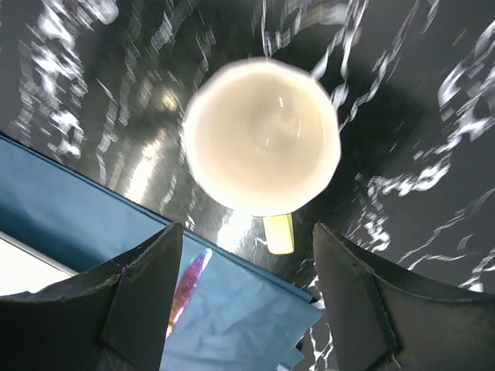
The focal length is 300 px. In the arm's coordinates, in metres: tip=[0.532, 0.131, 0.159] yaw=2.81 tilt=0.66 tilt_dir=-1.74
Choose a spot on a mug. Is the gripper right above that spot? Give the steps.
Mug: pixel (260, 134)
Going straight down, the gripper lands at: (252, 213)
Gap right in the picture ≈ -0.006 m (measured in the arm's xy plane; from this camera angle, the point appears right of the landing spot)
Gap up in the picture ≈ 0.039 m
Picture right, in the arm's axes = (cos(yaw), sin(yaw)) = (cos(2.81), sin(2.81)) = (-0.946, 0.326)
Picture up, in the arm's axes = (-sin(yaw), cos(yaw)) = (-0.326, -0.946)
Move = gap right · picture right + gap up · picture up = -0.006 · (-0.946, 0.326) + 0.039 · (-0.326, -0.946) = (-0.007, -0.039) m
New position = tip + move = (0.532, 0.131) + (-0.007, -0.039) = (0.525, 0.092) m
Distance to move = √((-0.007)² + (-0.039)²) = 0.040 m
Lined up (within 0.02 m)? 0.040 ≥ 0.02, so no
